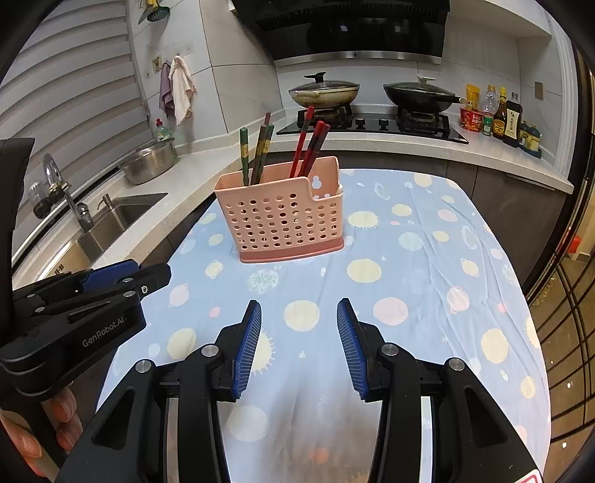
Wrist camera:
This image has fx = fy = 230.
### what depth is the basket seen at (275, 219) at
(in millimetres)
337 millimetres

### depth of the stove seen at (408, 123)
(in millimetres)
771 millimetres

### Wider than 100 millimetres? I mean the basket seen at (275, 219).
yes

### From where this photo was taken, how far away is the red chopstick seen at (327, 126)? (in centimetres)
24.6 centimetres

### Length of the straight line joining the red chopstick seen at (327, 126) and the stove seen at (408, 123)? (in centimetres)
76.8 centimetres

